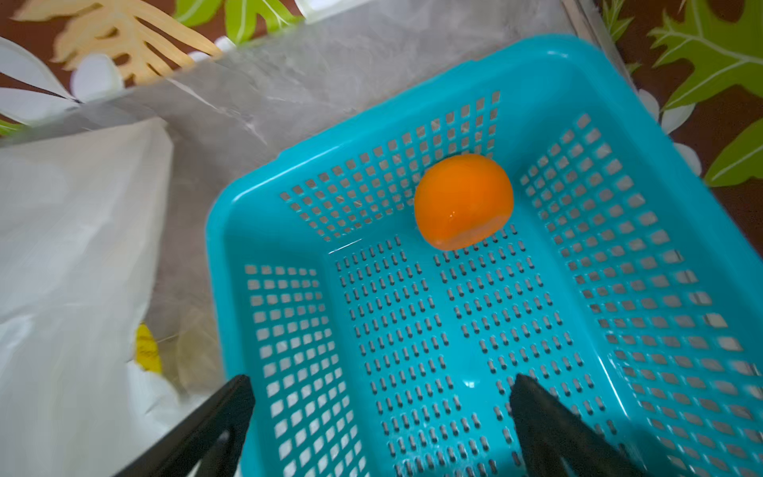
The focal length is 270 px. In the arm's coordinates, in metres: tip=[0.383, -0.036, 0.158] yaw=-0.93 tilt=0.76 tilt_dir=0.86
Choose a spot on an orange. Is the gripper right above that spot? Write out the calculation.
Orange: pixel (465, 196)
Going straight down, the gripper lands at: (415, 348)
Error right in the image ~ 0.043 m
Error up in the image ~ 0.101 m
Image right, in the arm's axes = (cos(yaw), sin(yaw)) = (cos(-0.93), sin(-0.93)) = (0.598, -0.802)
Image up, in the arm's axes = (-sin(yaw), cos(yaw)) = (0.802, 0.598)
Move = error right * image right + error up * image up = 0.043 * (0.598, -0.802) + 0.101 * (0.802, 0.598) = (0.107, 0.026) m
Target = tip + move = (0.383, -0.036) + (0.107, 0.026) = (0.490, -0.010) m
Length of the move = sqrt(0.107**2 + 0.026**2) = 0.110 m
Lined up (within 0.02 m)? 0.110 >= 0.02, so no
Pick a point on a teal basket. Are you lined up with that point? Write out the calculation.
Teal basket: pixel (382, 336)
Going straight down, the gripper lands at: (415, 348)
Error right in the image ~ -0.029 m
Error up in the image ~ 0.008 m
Image right, in the arm's axes = (cos(yaw), sin(yaw)) = (cos(-0.93), sin(-0.93)) = (0.598, -0.802)
Image up, in the arm's axes = (-sin(yaw), cos(yaw)) = (0.802, 0.598)
Move = error right * image right + error up * image up = -0.029 * (0.598, -0.802) + 0.008 * (0.802, 0.598) = (-0.011, 0.028) m
Target = tip + move = (0.383, -0.036) + (-0.011, 0.028) = (0.372, -0.008) m
Length of the move = sqrt((-0.011)**2 + 0.028**2) = 0.030 m
Lined up (within 0.02 m)? 0.030 >= 0.02, so no
